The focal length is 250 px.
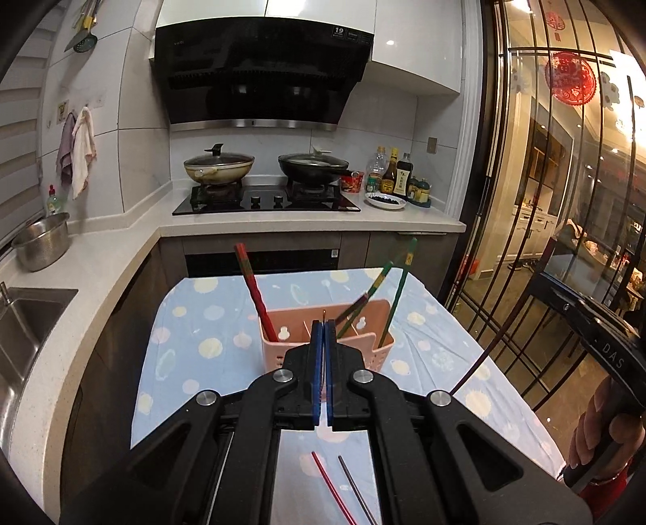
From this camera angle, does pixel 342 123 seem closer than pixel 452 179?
No

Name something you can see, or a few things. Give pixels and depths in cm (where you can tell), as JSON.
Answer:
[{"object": "sink", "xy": [24, 319]}, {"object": "gas hob", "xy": [267, 200], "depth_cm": 100.7}, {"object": "black hood", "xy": [259, 69], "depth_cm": 74.5}]

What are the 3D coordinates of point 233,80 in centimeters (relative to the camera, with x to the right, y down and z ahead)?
(-39.5, -80.2, 82.5)

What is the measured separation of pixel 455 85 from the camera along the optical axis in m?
0.880

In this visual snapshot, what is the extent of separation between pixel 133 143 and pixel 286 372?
1.023m

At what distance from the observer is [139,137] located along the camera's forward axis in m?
0.677

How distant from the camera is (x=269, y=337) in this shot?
298 mm

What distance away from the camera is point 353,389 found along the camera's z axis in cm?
7.3

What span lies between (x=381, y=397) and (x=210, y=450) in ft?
0.172

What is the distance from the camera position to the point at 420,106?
124.0 cm

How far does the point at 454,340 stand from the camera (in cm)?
48.2

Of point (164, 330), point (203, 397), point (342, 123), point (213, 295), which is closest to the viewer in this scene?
point (203, 397)

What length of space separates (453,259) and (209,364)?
120.0 cm

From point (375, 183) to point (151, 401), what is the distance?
4.427 ft

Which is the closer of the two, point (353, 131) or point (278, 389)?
point (278, 389)

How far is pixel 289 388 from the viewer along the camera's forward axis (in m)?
0.073

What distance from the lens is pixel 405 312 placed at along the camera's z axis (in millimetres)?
557

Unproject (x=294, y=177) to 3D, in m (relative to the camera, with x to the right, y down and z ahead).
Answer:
(-0.126, -0.372, 1.042)
